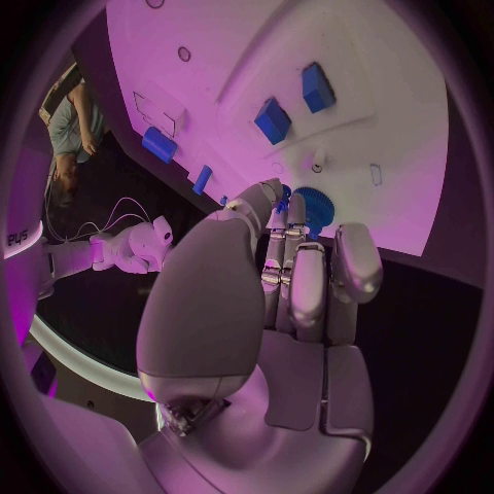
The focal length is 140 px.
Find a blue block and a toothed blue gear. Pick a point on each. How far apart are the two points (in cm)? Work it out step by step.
Blue block: at (273, 122), depth: about 7.9 cm
Toothed blue gear: at (319, 210), depth: about 15.3 cm
Offset in the image plane: about 7.5 cm
Depth offset = 15.3 - 7.9 = 7.4 cm
Straight-line distance = sqrt(offset in the image plane^2 + depth offset^2) = sqrt(7.5^2 + 7.4^2) = 10.5 cm
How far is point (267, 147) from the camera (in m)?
0.12
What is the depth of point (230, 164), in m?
0.19
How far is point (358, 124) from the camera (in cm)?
6.3
